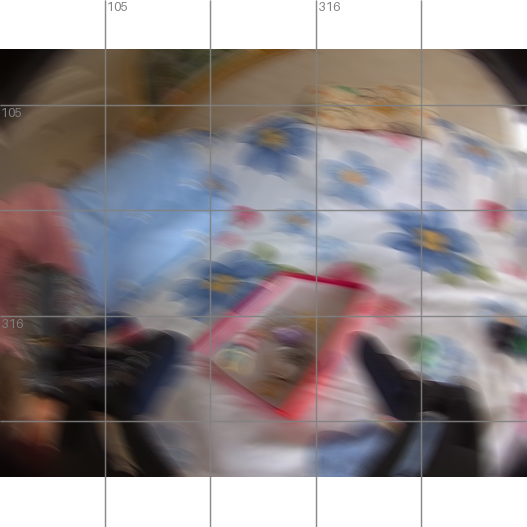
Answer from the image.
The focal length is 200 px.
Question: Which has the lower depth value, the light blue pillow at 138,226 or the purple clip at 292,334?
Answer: The purple clip.

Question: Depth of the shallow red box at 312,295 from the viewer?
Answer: 0.430 metres.

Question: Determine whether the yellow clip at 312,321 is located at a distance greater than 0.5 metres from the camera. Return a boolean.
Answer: False

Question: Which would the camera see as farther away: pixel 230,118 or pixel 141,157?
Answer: Pixel 230,118.

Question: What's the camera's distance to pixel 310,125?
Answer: 0.515 metres.

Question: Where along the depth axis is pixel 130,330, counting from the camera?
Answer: 0.452 metres.

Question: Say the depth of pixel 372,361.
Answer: 0.083 metres.

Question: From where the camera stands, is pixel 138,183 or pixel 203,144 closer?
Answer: Pixel 138,183.

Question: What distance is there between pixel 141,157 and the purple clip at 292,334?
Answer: 0.966 metres.

